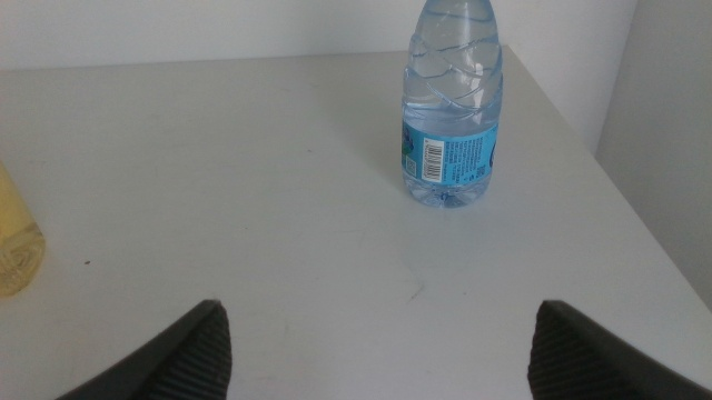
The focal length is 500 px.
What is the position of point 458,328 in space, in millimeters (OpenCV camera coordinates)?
(58, 73, 286)

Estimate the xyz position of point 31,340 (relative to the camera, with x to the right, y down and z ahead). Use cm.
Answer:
(-18.2, 7.9, 28.4)

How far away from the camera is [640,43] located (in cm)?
59.2

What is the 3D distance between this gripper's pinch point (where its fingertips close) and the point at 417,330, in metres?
0.174

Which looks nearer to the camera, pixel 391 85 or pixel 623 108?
pixel 391 85

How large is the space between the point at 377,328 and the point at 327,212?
0.110 m

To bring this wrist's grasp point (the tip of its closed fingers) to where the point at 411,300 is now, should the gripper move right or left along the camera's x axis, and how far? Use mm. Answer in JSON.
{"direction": "right", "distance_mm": 27}

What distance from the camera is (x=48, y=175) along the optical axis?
0.418 metres

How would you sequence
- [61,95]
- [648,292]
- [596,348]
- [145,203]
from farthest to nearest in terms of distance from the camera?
[61,95]
[145,203]
[648,292]
[596,348]

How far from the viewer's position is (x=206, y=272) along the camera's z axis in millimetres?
325

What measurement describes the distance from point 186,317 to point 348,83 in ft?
1.541

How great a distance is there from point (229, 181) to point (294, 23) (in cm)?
26.8

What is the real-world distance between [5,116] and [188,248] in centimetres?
30.7

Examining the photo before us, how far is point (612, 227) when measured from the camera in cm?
35.0

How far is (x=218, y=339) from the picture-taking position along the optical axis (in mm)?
107

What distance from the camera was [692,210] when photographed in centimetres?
50.8

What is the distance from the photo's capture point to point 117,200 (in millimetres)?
388

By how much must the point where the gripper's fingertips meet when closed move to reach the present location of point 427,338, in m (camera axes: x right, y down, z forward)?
(0.033, 0.046, 0.162)

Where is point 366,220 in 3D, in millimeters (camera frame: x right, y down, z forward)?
(8, 15, 362)

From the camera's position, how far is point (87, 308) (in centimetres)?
30.3

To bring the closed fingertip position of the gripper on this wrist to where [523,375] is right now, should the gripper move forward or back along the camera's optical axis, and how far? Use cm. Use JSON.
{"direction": "forward", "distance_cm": 14.3}

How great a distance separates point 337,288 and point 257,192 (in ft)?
0.396

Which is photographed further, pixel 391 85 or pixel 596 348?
pixel 391 85

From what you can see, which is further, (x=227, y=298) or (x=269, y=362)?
(x=227, y=298)

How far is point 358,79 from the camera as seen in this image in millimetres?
556

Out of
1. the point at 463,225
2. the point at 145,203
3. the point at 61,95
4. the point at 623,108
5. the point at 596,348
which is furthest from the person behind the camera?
the point at 623,108

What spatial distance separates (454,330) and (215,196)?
0.688ft
